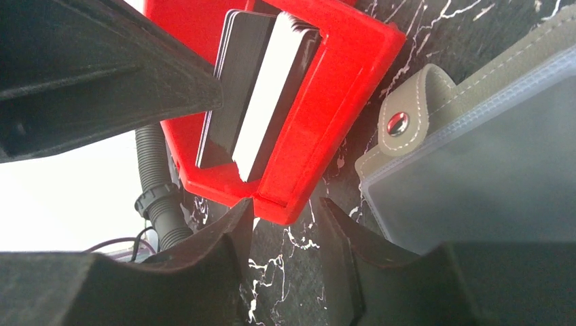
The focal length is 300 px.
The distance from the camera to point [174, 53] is 0.11 metres.
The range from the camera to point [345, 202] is 0.18 metres.
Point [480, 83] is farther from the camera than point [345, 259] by 0.04 metres.
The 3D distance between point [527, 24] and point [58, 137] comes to 0.17 metres.
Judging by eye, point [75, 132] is 0.11 metres from the camera.
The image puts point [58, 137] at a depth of 0.11 metres.
